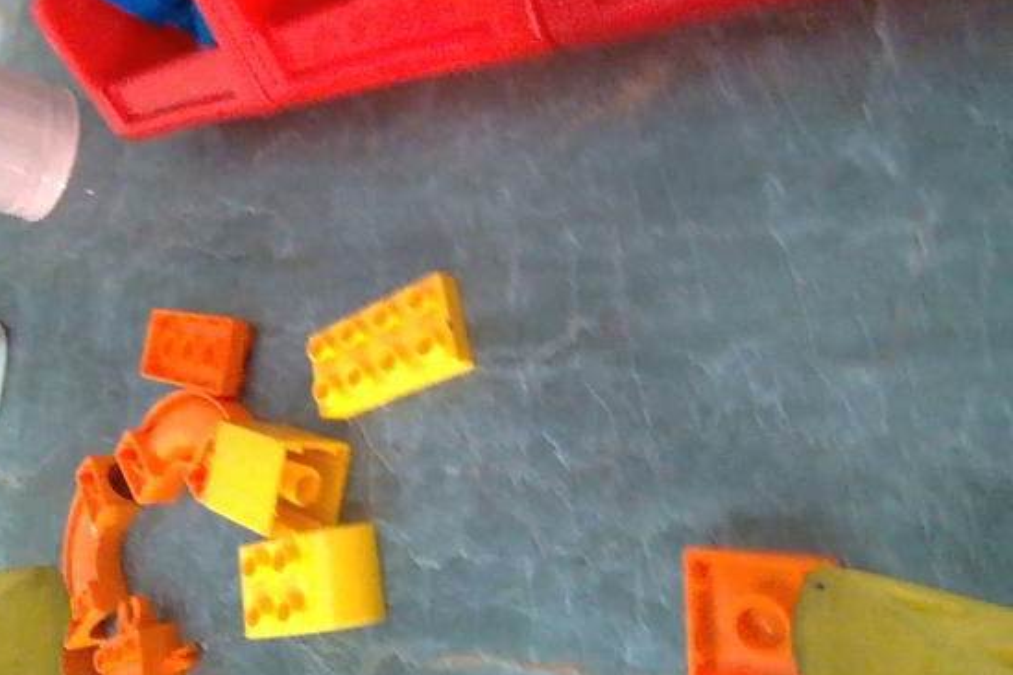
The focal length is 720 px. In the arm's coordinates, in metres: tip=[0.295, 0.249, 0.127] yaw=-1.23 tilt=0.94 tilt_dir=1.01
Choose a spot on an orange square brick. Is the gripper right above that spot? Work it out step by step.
Orange square brick: pixel (740, 591)
Where the gripper would land: (705, 556)
Error right in the image: about 0.007 m
Error up in the image: about -0.008 m
Image right, in the arm's axes = (cos(yaw), sin(yaw)) = (cos(-1.23), sin(-1.23)) = (0.334, -0.942)
Image up, in the arm's axes = (-sin(yaw), cos(yaw)) = (0.942, 0.334)
Move = error right * image right + error up * image up = 0.007 * (0.334, -0.942) + (-0.008) * (0.942, 0.334) = (-0.005, -0.009) m
Goal = tip + move = (0.295, 0.249) + (-0.005, -0.009) = (0.290, 0.240) m
Distance to move = sqrt((-0.005)^2 + (-0.009)^2) = 0.010 m
Lined up (within 0.02 m)? 0.010 < 0.02, so yes
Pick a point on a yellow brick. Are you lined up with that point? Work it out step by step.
Yellow brick: pixel (399, 345)
Where the gripper would land: (705, 556)
Error right in the image: about -0.096 m
Error up in the image: about 0.064 m
Image right, in the arm's axes = (cos(yaw), sin(yaw)) = (cos(-1.23), sin(-1.23)) = (0.334, -0.942)
Image up, in the arm's axes = (-sin(yaw), cos(yaw)) = (0.942, 0.334)
Move = error right * image right + error up * image up = -0.096 * (0.334, -0.942) + 0.064 * (0.942, 0.334) = (0.028, 0.112) m
Goal = tip + move = (0.295, 0.249) + (0.028, 0.112) = (0.323, 0.361) m
Distance to move = sqrt(0.028^2 + 0.112^2) = 0.115 m
Lined up (within 0.02 m)? 0.115 >= 0.02, so no
